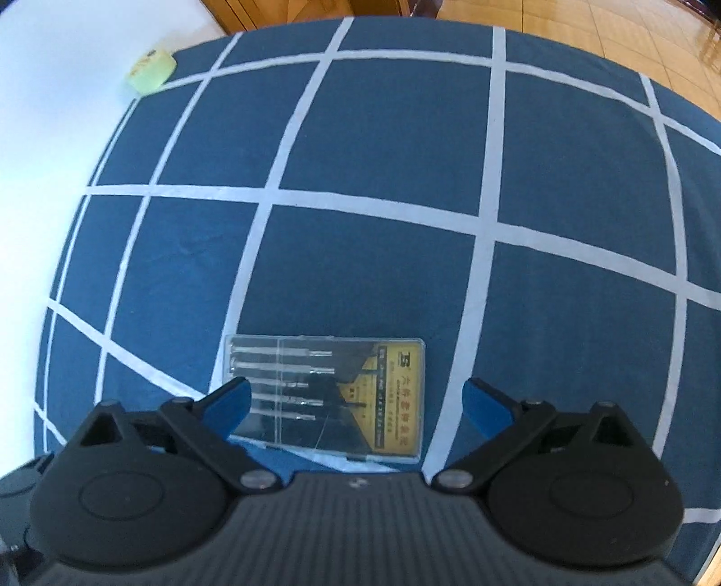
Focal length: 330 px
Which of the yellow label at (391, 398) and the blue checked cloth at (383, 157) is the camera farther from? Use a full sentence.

Comparing the blue checked cloth at (383, 157) and the yellow label at (391, 398), the more distant object is the blue checked cloth.

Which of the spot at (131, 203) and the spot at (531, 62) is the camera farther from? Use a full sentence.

Comparing the spot at (531, 62) and the spot at (131, 203), the more distant object is the spot at (131, 203).

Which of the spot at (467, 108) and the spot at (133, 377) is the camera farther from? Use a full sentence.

Comparing the spot at (133, 377) and the spot at (467, 108), the more distant object is the spot at (133, 377).

